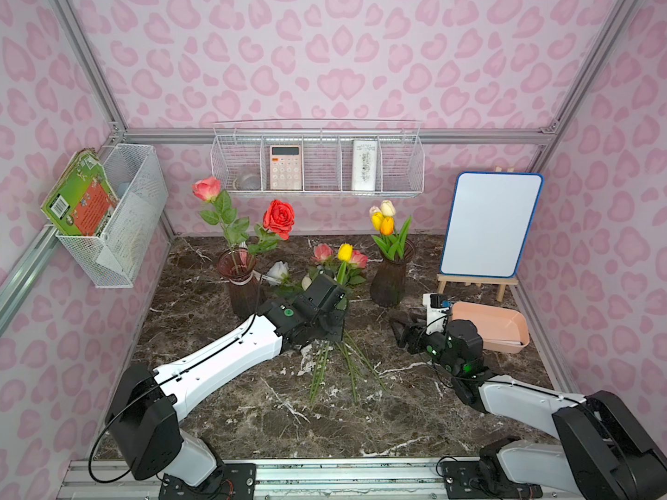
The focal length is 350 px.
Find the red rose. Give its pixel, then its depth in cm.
(279, 216), 73.8 cm
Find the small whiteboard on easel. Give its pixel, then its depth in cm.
(485, 242), 96.1 cm
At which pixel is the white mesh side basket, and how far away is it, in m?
(114, 259), 0.740 m
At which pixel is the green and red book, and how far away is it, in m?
(81, 202), 0.729 m
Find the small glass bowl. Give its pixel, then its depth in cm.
(246, 182), 94.0 cm
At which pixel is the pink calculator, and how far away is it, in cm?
(286, 162), 95.4 cm
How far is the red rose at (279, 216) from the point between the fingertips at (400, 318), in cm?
40.4
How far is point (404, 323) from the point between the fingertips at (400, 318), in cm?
8.3
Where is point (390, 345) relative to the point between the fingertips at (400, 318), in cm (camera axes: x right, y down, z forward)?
-1.0, 8.8, 7.6
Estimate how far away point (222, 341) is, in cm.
50.3
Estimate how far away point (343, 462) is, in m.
0.780
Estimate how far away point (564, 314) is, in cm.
98.2
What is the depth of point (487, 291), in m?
1.071
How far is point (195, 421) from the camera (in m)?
0.839
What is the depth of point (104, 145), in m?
0.896
